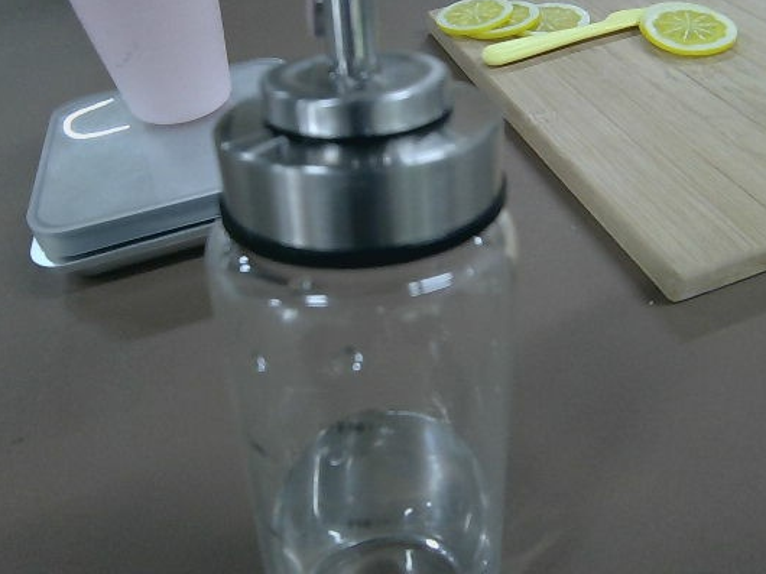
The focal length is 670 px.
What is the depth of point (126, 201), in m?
0.326
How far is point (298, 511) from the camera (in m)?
0.172
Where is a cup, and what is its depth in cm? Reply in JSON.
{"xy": [145, 2], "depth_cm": 32.2}
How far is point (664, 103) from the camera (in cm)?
39.2
